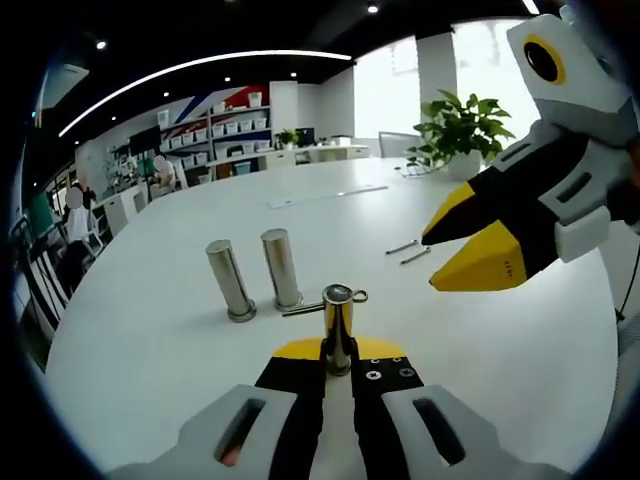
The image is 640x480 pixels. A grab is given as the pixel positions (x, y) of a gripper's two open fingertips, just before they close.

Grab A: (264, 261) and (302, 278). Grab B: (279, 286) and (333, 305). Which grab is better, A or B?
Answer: A

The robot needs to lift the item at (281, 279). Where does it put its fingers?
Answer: [[270, 285], [300, 260]]

